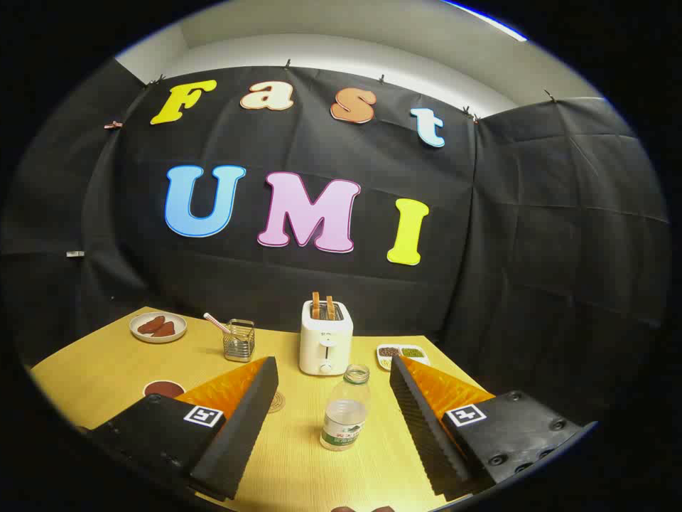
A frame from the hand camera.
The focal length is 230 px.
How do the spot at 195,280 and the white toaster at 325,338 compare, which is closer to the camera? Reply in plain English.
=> Depth-wise, of the spot at 195,280 and the white toaster at 325,338, the nearer is the white toaster at 325,338.
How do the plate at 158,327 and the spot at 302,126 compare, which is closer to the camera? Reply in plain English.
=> Depth-wise, of the plate at 158,327 and the spot at 302,126, the nearer is the plate at 158,327.
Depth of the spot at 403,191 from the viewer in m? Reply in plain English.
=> The estimated depth of the spot at 403,191 from the camera is 0.857 metres.
